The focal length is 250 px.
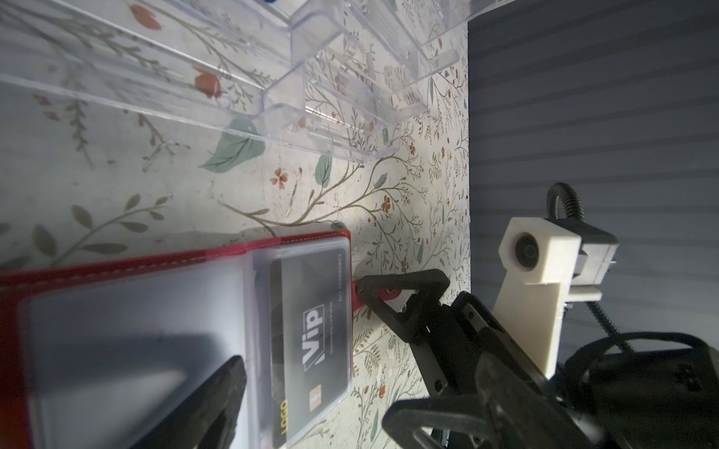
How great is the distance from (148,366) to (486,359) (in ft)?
0.38

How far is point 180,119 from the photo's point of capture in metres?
0.10

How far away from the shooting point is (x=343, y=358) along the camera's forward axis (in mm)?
158

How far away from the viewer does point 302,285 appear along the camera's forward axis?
0.424ft

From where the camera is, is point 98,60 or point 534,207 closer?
point 98,60

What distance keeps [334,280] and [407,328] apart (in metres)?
0.10

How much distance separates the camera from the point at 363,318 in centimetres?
20.9

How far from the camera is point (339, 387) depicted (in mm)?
155

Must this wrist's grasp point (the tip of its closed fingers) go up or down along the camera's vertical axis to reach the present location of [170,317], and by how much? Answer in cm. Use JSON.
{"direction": "up", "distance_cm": 2.0}

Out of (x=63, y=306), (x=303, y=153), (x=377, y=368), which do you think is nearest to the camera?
(x=63, y=306)

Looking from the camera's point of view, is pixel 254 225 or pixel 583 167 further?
pixel 583 167

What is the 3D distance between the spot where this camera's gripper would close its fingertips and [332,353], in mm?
59

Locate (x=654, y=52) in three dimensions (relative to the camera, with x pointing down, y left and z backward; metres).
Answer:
(-0.285, -0.521, -0.444)

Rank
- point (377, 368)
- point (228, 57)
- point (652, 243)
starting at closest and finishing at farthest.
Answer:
point (228, 57) < point (377, 368) < point (652, 243)

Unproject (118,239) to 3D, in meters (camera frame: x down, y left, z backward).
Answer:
(0.005, 0.080, -0.083)

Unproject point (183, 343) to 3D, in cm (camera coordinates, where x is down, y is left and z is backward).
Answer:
(4.1, 6.4, -9.2)

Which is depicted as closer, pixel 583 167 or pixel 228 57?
pixel 228 57

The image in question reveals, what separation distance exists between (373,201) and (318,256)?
95mm

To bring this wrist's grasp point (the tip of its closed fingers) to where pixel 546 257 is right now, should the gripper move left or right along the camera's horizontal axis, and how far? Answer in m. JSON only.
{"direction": "right", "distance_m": 0.097}

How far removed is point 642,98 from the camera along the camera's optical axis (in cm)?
45.8

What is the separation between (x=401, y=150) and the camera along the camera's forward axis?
0.27 meters

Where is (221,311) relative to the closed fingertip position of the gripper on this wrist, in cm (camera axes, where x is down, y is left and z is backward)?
(-1.7, 5.7, -0.8)

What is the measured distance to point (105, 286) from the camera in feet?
0.25

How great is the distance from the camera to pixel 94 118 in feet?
0.26

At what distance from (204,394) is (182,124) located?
9.0 cm

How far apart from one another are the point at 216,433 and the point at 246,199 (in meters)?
0.09

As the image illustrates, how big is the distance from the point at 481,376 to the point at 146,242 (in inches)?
5.05
